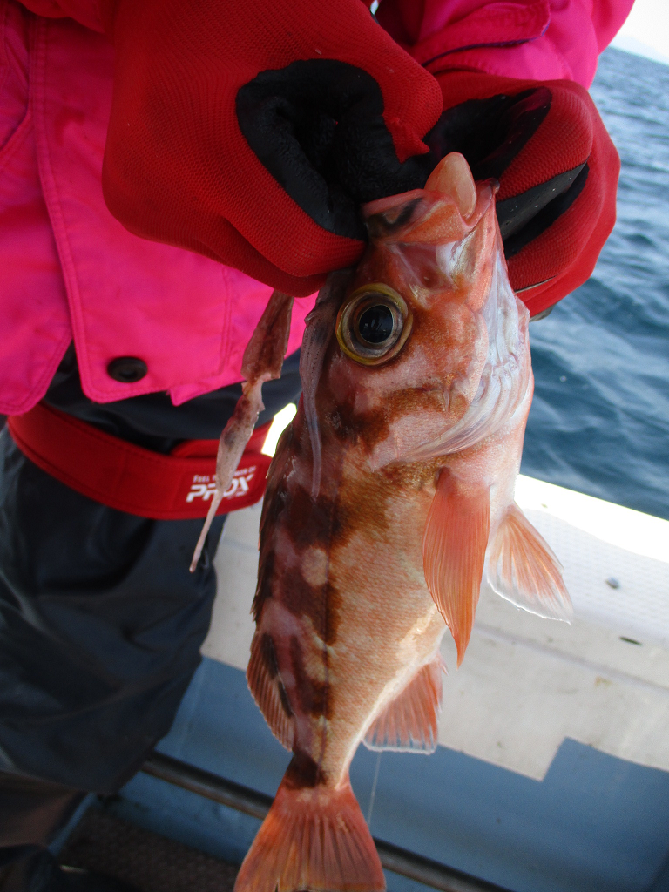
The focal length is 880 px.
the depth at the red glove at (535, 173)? 30.4cm
